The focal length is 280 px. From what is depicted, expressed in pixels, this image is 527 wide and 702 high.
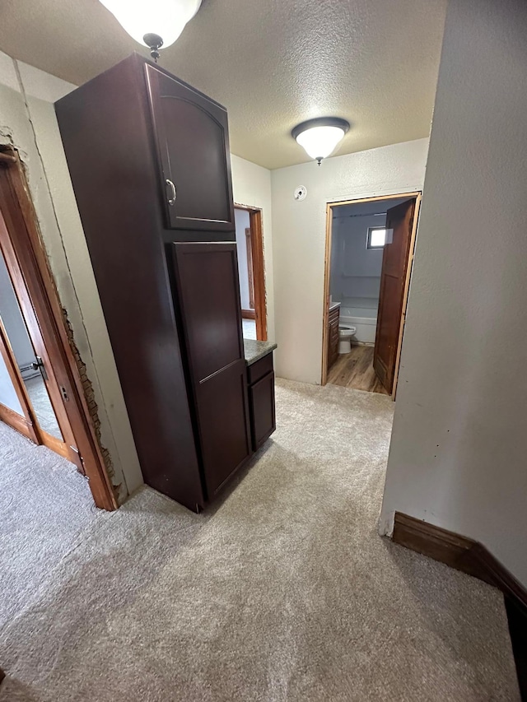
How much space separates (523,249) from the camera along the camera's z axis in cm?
93

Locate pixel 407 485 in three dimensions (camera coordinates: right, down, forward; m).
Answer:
(0.73, 0.68, 1.42)

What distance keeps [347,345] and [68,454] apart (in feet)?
11.8

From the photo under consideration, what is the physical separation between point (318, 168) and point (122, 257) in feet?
7.12

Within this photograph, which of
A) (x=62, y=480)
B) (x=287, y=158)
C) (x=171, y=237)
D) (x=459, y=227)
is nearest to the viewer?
(x=459, y=227)

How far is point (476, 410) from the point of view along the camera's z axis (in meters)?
1.16

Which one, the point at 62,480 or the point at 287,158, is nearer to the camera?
the point at 62,480

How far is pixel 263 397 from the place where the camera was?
2146 millimetres

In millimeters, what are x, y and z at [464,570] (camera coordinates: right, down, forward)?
(990, 1081, 1364)

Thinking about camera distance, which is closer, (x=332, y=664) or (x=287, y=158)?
(x=332, y=664)

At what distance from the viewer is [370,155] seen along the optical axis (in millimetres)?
2402

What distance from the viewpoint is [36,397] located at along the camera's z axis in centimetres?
264

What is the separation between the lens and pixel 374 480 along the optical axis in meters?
1.93

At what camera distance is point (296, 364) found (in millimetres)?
3420

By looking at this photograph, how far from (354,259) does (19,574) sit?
202 inches

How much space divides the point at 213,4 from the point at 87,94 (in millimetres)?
603

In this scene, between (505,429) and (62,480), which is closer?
(505,429)

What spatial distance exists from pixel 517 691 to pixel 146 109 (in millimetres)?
2516

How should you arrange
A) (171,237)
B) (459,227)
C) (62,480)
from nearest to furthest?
(459,227), (171,237), (62,480)

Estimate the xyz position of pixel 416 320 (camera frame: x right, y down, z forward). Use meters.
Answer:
(0.64, -0.13, 1.17)

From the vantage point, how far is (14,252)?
1.41 m

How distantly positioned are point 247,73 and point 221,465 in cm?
210

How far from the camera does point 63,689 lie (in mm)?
1036
